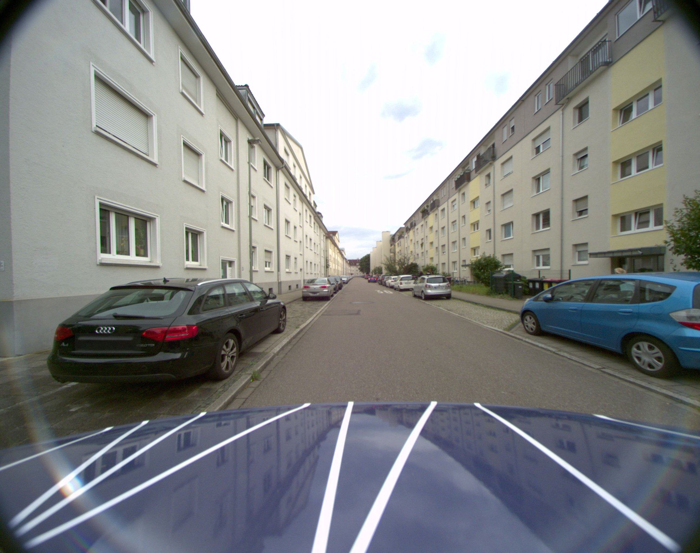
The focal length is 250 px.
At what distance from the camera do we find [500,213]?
22.5 meters

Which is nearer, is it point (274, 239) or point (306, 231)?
point (274, 239)

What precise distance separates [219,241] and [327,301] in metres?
6.77

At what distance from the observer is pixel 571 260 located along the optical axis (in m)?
15.1

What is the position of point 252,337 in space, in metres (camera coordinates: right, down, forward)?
(-1.79, 1.07, 4.46)

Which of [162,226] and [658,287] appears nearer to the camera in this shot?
[658,287]

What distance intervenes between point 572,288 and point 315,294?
11.6 metres

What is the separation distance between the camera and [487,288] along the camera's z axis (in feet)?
58.0

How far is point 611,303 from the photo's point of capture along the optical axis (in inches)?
177

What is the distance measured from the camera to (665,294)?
11.7 ft

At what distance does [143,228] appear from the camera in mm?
7340

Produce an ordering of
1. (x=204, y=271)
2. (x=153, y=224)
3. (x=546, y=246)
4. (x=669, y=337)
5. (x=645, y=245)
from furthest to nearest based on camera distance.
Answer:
(x=546, y=246) → (x=645, y=245) → (x=204, y=271) → (x=153, y=224) → (x=669, y=337)

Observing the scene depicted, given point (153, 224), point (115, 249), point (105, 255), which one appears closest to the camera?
point (105, 255)

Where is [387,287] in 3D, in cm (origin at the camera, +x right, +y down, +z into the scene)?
(484, 104, 3267)

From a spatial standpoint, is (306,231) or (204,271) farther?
(306,231)

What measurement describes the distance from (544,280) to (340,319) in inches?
518

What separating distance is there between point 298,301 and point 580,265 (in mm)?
17264

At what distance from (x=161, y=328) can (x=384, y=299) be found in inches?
574

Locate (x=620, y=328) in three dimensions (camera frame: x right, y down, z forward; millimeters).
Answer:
(4405, 801, 4023)

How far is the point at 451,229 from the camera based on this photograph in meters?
34.1

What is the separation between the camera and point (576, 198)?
14737 millimetres

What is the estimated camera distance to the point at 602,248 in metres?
13.2

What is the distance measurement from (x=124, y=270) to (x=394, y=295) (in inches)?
638
